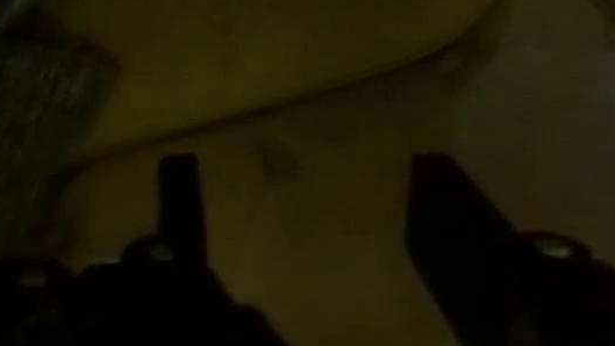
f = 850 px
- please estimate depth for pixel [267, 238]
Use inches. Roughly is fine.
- Somewhere near 21in.
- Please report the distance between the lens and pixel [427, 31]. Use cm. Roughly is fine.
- Close to 53cm.
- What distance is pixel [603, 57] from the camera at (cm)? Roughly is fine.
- I'd estimate 52cm.
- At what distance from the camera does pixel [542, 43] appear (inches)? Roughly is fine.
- About 21in.
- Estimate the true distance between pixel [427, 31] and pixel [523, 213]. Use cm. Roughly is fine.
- I get 12cm.
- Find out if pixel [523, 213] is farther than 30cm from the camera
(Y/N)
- Y
